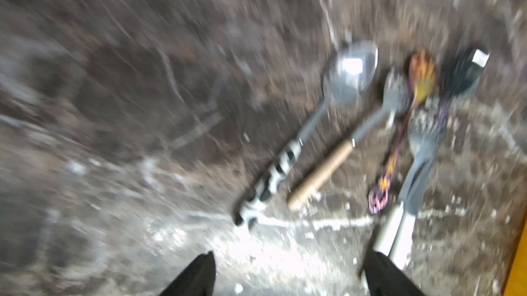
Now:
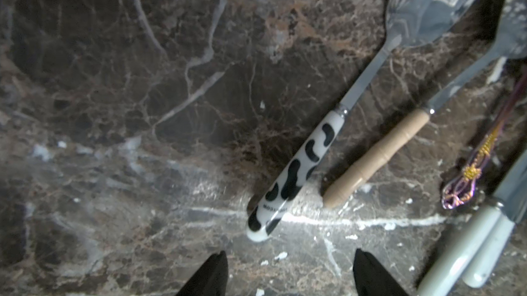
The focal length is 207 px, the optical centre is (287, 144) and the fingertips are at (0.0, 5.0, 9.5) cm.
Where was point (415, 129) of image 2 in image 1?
[345, 152]
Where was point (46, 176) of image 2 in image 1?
[77, 188]
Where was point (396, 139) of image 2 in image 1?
[334, 159]
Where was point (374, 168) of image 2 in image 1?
[321, 178]
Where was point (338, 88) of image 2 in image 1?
[296, 127]
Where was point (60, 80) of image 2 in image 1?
[106, 117]
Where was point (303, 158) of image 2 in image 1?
[274, 172]
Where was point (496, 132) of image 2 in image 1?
[395, 157]
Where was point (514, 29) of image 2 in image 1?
[395, 95]
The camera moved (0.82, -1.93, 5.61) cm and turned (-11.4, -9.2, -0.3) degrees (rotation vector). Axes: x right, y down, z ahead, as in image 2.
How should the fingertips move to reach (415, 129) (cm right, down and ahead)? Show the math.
Match in image 1: (345, 152)
Lens distortion: small
With the camera's turn undone = (345, 152) rotated by (11.4, 9.2, 0.3) degrees = (384, 110)
Disparity in x = 384 - 415 = -31 px
Pixels from centre = 384 - 287 = 97 px
Depth = (focal length * move right - pixels from centre * move ahead) / disparity = (207 * 0.82 - 97 * 5.61) / (-31) = (169.74 - 544.17) / (-31) = -374.43 / (-31) = 12.1 cm
Right of the camera = (x - centre x) * depth / focal length = (415 - 287) * 12.1 / 207 = 7.5 cm
Down from the camera = (y - centre y) * depth / focal length = (129 - 144) * 12.1 / 207 = -0.9 cm
From the fingertips = (right, down, depth) - fingertips = (7.5, -0.9, 12.1) - (0.0, 5.0, 9.5) = (7.5, -5.9, 2.6) cm
Between the fingers? no
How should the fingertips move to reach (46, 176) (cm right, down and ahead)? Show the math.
Match in image 1: (77, 188)
Lens distortion: small
With the camera's turn undone = (77, 188) rotated by (11.4, 9.2, 0.3) degrees = (138, 142)
Disparity in x = 138 - 46 = 92 px
Pixels from centre = 138 - 287 = -149 px
Depth = (focal length * move right - pixels from centre * move ahead) / disparity = (207 * 0.82 - (-149) * 5.61) / 92 = (169.74 - (-835.89)) / 92 = 1005.63 / 92 = 10.9 cm
Right of the camera = (x - centre x) * depth / focal length = (46 - 287) * 10.9 / 207 = -12.7 cm
Down from the camera = (y - centre y) * depth / focal length = (176 - 144) * 10.9 / 207 = 1.7 cm
From the fingertips = (right, down, depth) - fingertips = (-12.7, 1.7, 10.9) - (0.0, 5.0, 9.5) = (-12.7, -3.3, 1.4) cm
Between the fingers? no
